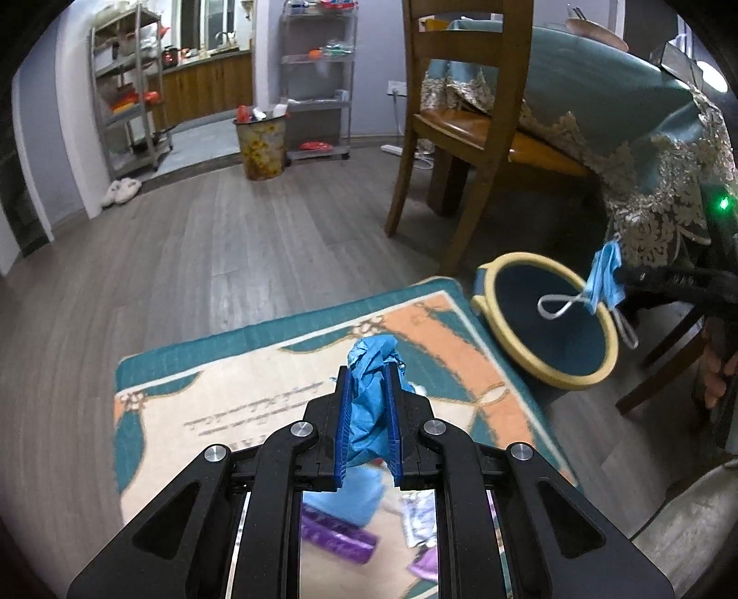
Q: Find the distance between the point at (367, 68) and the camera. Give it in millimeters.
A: Approximately 1162mm.
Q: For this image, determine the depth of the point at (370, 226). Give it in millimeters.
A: About 932mm from the camera.
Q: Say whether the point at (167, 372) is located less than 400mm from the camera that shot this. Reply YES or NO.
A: YES
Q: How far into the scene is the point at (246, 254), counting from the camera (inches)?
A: 31.5in.
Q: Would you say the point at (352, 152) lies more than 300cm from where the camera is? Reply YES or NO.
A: NO
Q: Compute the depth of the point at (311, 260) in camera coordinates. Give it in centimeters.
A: That's 79.9cm.
